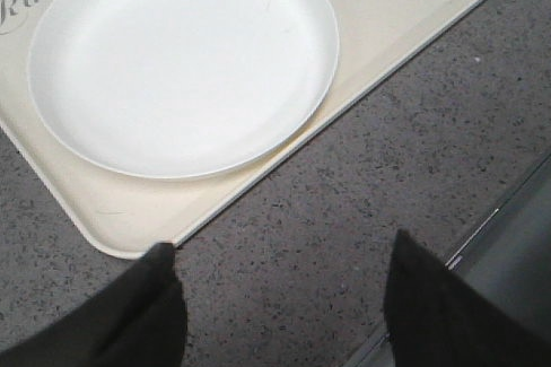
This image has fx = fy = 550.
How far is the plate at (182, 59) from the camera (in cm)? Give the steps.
Physical size: about 18.4 cm
Edges: (28, 57), (338, 57)
Size in pixels = 338 - 28 = 310 px
Distance = focal length * physical size / size in pixels = 550 * 18.4 / 310 = 32.6 cm
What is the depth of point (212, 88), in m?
0.336
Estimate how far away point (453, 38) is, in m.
0.352
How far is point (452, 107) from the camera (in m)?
0.327
